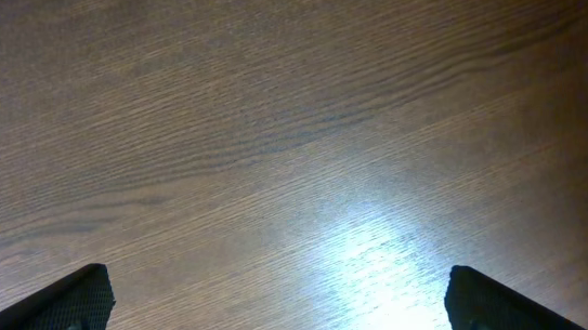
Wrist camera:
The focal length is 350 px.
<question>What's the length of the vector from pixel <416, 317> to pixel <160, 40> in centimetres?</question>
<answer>30.1cm or so.</answer>
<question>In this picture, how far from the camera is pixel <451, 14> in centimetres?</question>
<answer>About 26.4cm from the camera.</answer>
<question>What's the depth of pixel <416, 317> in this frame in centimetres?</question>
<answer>It's roughly 31.2cm from the lens.</answer>
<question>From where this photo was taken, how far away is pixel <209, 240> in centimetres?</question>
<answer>About 25.9cm.</answer>
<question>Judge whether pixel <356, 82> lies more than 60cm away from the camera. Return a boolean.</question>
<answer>False</answer>
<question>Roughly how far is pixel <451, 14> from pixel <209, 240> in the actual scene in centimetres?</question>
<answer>About 24.7cm.</answer>
